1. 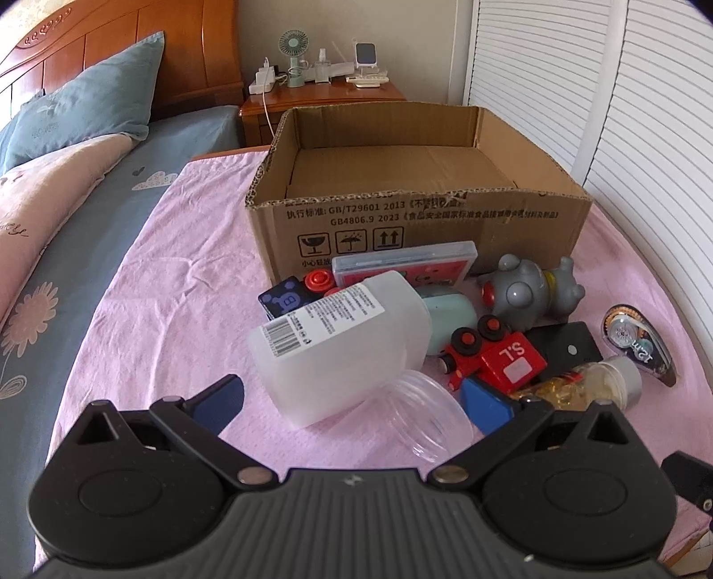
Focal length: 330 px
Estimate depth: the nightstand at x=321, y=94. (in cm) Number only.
84.1
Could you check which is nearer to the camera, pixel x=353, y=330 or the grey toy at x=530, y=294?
pixel x=353, y=330
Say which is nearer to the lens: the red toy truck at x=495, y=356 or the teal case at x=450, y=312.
red toy truck
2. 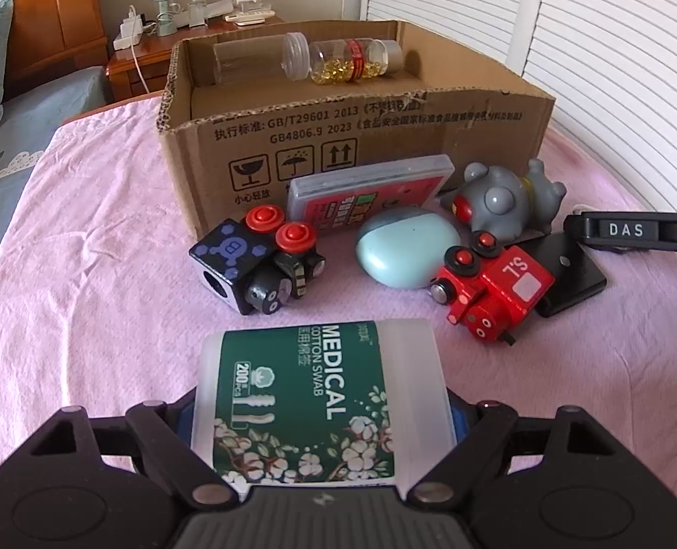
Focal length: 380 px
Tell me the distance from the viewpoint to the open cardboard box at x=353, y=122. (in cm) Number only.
18.3
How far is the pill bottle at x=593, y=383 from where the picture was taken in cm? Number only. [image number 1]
14.6
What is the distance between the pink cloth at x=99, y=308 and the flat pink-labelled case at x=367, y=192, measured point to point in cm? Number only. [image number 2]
15.8
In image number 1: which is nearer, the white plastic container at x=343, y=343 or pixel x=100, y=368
white plastic container at x=343, y=343
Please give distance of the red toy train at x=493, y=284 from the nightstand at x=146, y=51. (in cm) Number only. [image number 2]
93.7
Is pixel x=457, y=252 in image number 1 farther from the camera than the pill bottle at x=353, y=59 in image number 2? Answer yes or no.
no
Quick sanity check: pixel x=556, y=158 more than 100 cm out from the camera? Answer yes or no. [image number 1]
no
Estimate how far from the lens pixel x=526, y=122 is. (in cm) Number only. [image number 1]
76.2
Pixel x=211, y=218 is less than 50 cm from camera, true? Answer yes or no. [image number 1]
yes
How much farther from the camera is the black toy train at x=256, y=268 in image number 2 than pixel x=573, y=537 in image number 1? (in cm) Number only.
13.4
